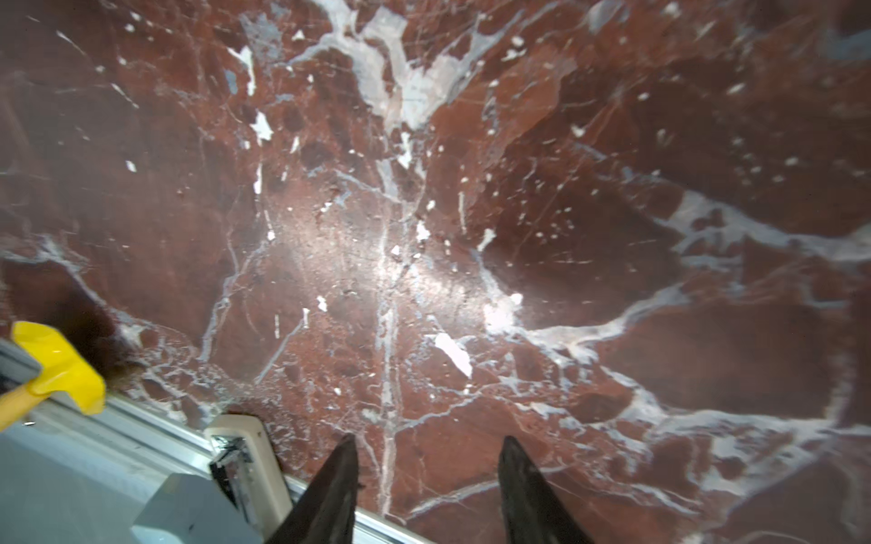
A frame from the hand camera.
whats the distance to the yellow scoop at column 68, row 375 from the gripper fingers
A: 0.277 meters
B: 0.131 meters
C: 1.249 meters
D: 0.588 meters

A

